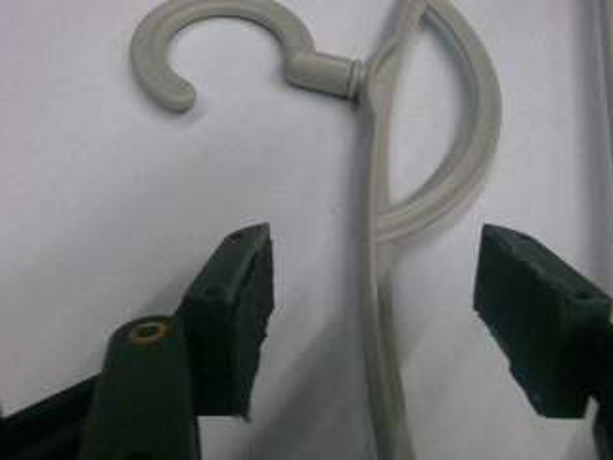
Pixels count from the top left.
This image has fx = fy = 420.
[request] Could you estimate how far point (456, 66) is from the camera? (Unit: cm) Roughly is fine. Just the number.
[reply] 17
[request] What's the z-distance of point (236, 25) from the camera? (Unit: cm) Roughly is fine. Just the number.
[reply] 17
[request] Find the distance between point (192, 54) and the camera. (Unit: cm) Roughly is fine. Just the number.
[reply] 16
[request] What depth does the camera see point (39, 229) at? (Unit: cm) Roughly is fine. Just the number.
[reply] 13
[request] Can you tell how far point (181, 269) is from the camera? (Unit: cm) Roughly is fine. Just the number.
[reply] 13
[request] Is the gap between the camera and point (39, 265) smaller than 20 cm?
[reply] yes
